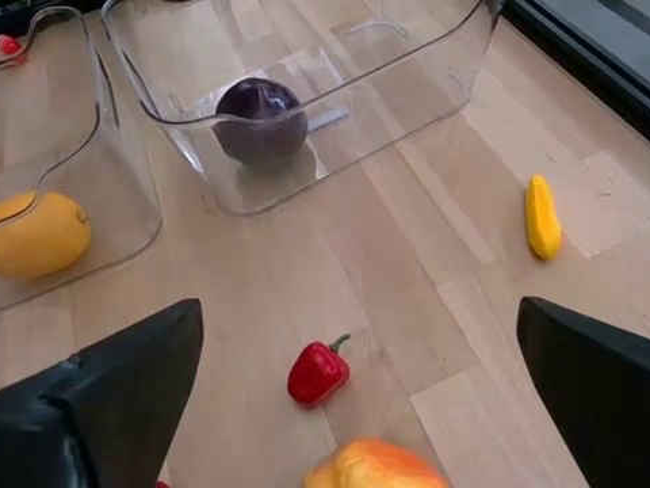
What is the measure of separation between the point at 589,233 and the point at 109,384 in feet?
1.017

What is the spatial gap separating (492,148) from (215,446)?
0.932 ft

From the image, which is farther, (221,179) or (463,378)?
(221,179)

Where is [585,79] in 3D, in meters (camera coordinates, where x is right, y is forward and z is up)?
(0.214, 0.363, 0.135)

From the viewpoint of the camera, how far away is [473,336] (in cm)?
26.8

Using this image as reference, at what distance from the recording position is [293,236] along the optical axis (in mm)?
319

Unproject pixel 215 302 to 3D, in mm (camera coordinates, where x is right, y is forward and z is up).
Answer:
(-74, 298, -40)

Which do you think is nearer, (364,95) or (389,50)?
(364,95)

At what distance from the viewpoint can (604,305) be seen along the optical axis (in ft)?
0.880

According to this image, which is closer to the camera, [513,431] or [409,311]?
[513,431]

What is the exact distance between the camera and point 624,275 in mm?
276

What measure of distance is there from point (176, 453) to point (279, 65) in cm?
33.9

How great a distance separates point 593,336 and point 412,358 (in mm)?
189

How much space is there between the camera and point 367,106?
30.4cm

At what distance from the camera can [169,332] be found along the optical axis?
0.085 m

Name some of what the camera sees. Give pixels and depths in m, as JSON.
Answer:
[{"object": "small red pepper", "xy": [318, 372], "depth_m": 0.243}]

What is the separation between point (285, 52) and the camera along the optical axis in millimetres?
429

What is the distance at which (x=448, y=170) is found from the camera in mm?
334
